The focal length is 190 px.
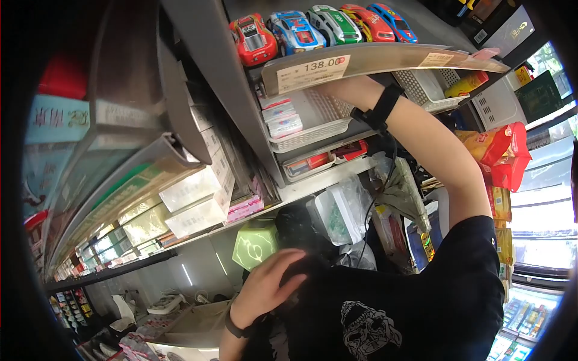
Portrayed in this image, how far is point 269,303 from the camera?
0.250 m

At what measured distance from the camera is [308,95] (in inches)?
14.71

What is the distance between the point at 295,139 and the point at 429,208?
0.604 m

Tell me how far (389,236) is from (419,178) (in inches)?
24.80

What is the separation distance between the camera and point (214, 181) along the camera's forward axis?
11.9 centimetres

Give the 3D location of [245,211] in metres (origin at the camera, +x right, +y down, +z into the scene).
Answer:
(-0.078, 0.038, 0.237)

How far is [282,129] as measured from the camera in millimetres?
280

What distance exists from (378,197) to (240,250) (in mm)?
753

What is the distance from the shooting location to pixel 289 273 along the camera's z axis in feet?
4.316

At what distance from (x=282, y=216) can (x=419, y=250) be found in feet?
2.671

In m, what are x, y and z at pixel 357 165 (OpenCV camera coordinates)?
(0.202, -0.066, 0.685)

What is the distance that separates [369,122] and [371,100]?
34mm

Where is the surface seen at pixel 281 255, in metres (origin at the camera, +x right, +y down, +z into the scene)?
(-0.037, 0.118, 0.282)

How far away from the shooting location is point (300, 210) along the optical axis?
1.153 meters

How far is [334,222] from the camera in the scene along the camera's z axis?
655mm

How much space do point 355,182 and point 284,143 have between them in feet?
1.245

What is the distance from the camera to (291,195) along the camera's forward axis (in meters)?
0.655

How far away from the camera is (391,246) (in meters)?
1.003
